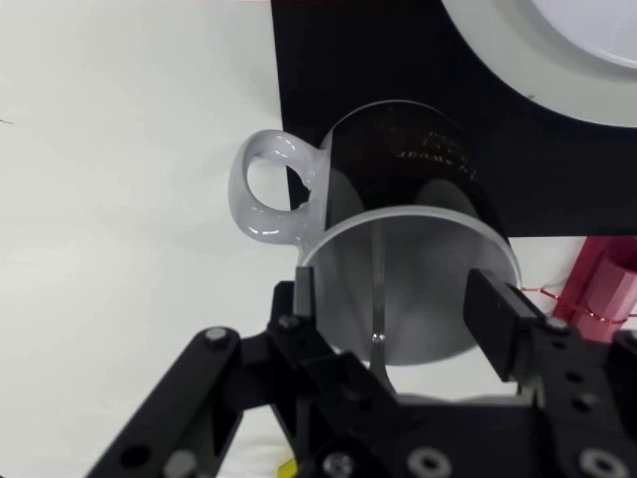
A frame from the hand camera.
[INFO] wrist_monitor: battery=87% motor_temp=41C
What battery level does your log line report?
87%
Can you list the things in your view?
I can see a mug with a metal utensil in it, a black mat, part of a white round dish, a pink and red object, a bit of something yellow, and my black gripper.
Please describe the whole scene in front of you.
My black gripper is reaching over a mug that lies on its side with its opening towards me and a thin metal utensil inside. The mug is partly on a black mat on a white surface, with part of a white round dish at the top right. A pink and red object sits at the right edge, and a bit of something yellow shows at the bottom.
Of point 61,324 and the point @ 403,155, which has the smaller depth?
The point @ 403,155
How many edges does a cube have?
A cube has twelve edges.
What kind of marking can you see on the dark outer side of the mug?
Small, faint lettering
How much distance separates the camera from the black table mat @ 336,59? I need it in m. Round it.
0.22 m
